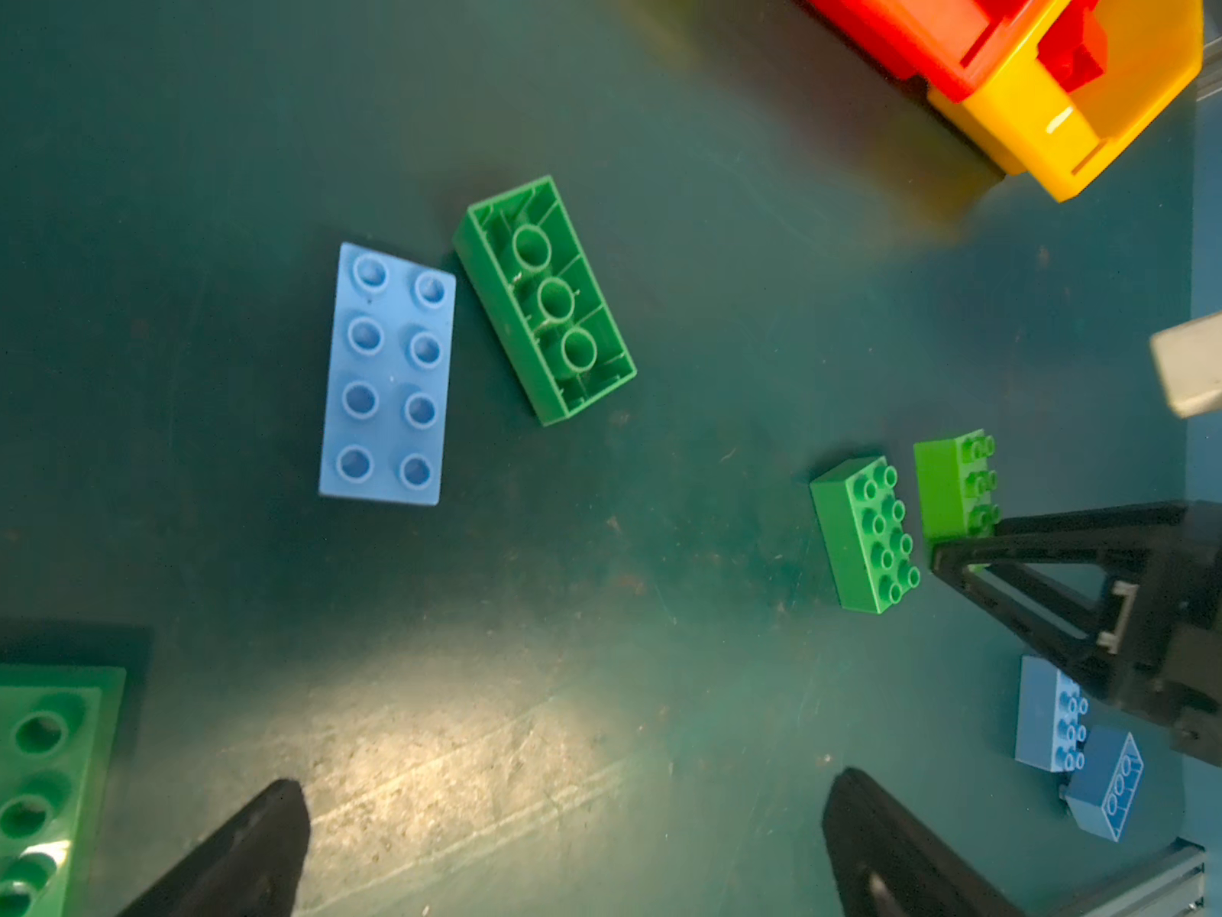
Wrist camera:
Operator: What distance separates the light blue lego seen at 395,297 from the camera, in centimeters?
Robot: That's 14.3 centimeters.
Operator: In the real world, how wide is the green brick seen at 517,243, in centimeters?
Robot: The green brick seen at 517,243: about 3.7 centimeters.
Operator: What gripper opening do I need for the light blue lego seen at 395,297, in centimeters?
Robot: Somewhere near 3.1 centimeters.
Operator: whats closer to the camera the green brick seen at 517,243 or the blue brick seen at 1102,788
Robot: The green brick, I think.
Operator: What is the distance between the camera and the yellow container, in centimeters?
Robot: Roughly 27.2 centimeters.
